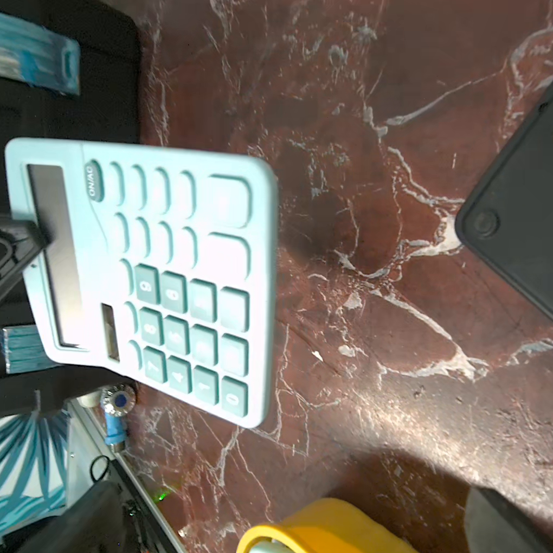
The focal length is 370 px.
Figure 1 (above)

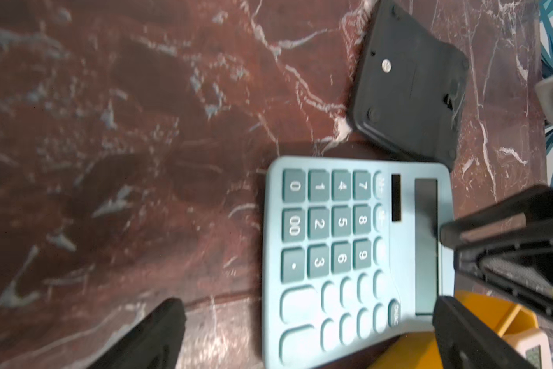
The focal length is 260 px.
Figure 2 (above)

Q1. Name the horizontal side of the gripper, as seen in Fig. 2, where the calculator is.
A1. right

